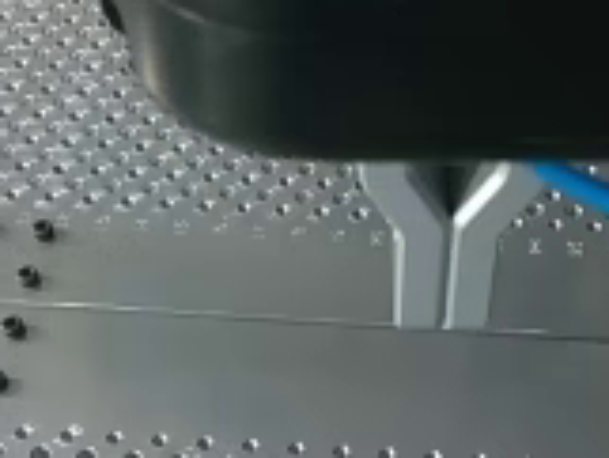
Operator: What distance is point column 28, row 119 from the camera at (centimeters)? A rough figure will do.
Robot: approx. 64 centimeters
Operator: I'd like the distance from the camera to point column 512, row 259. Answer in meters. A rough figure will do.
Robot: approx. 0.57 meters
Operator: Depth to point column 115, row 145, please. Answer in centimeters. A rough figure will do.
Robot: approx. 62 centimeters
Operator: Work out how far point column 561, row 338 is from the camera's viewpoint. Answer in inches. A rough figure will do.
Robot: approx. 21 inches
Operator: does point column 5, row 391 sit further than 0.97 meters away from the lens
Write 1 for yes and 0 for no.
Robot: 0
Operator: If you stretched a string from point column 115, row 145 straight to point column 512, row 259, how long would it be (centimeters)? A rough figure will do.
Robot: approx. 22 centimeters
